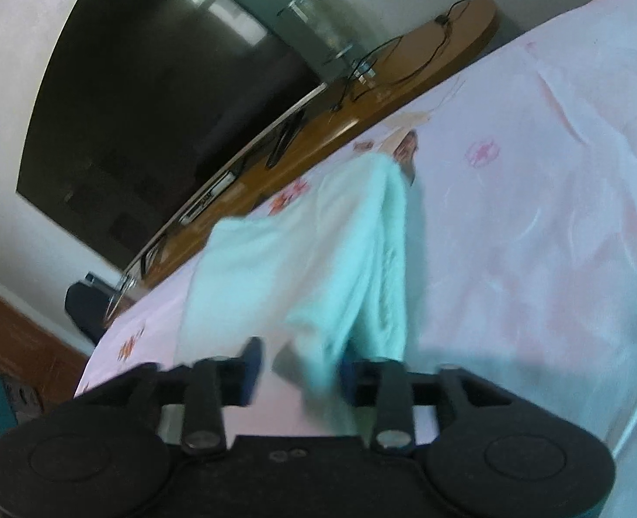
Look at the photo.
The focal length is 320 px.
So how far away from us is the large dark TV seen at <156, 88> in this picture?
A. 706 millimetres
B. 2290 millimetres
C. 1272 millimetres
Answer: A. 706 millimetres
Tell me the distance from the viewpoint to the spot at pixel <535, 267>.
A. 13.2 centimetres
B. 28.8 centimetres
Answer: A. 13.2 centimetres
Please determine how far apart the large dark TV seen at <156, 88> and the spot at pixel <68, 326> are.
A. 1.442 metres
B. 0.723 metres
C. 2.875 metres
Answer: C. 2.875 metres
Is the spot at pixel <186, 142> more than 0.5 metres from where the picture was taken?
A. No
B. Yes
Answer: B. Yes
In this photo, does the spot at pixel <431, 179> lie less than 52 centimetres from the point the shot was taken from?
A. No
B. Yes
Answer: B. Yes
